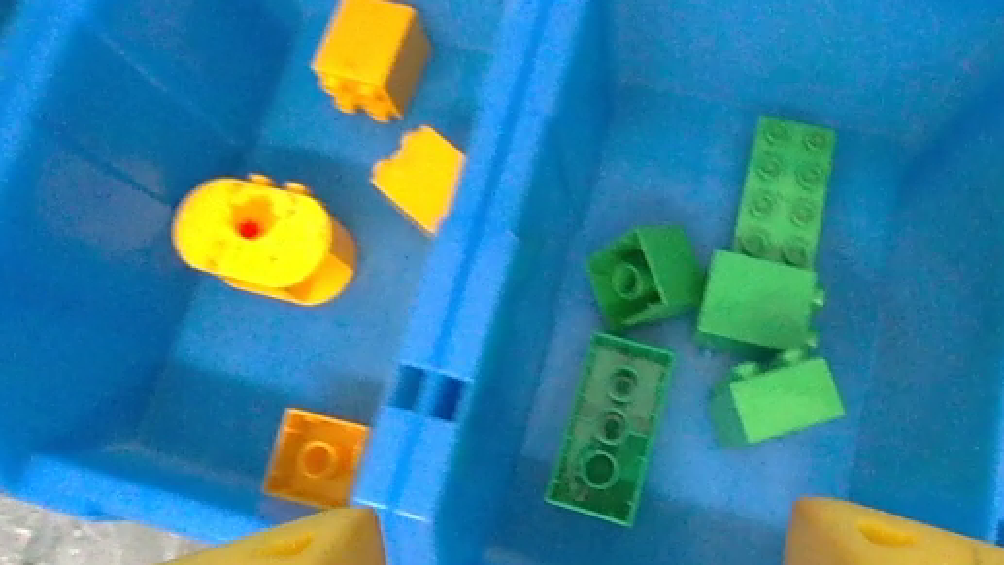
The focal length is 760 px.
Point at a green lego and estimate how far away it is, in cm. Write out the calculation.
Position in the image: (599, 474)
Endpoints: (588, 513), (634, 343)
Apparent size = √((634 − 588)² + (513 − 343)²) = 176 px
Physical size ≈ 6.4 cm
Distance = focal length × physical size / apparent size = 760 × 6.4 / 176 = 27.6 cm
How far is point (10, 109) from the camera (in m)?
0.223
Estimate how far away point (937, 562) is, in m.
0.072
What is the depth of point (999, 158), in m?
0.228
